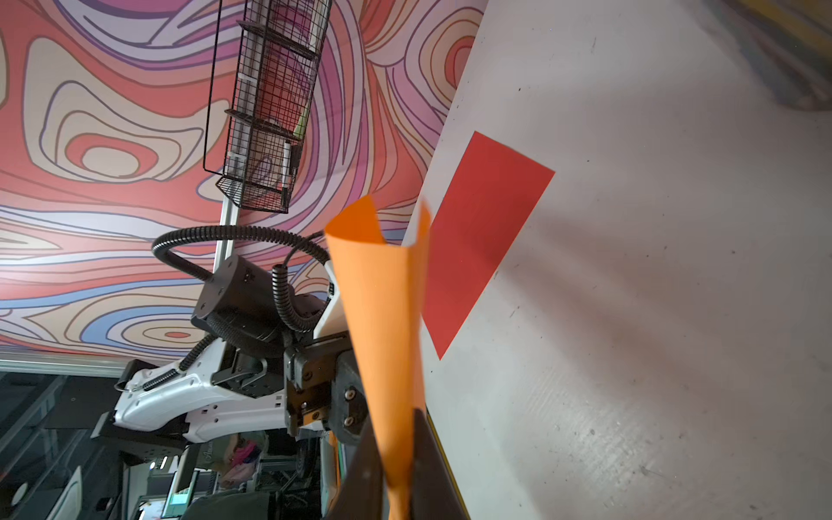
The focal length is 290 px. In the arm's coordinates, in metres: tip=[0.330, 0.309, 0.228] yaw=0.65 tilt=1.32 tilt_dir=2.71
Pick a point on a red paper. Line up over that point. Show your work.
Red paper: pixel (498, 185)
Spot straight below the gripper: (711, 444)
Error right in the picture ≈ -0.104 m
Error up in the picture ≈ 0.299 m
Picture right, in the arm's axes = (cos(yaw), sin(yaw)) = (cos(0.65), sin(0.65)) = (0.796, 0.605)
Picture up, in the arm's axes = (-sin(yaw), cos(yaw)) = (-0.605, 0.796)
Move = error right × picture right + error up × picture up = -0.104 × (0.796, 0.605) + 0.299 × (-0.605, 0.796) = (-0.264, 0.175) m
New position = tip + move = (0.330, 0.309) + (-0.264, 0.175) = (0.066, 0.484) m
Distance to move = √((-0.264)² + 0.175²) = 0.317 m
Lined up before the move (within 0.02 m)? 0.317 ≥ 0.02, so no
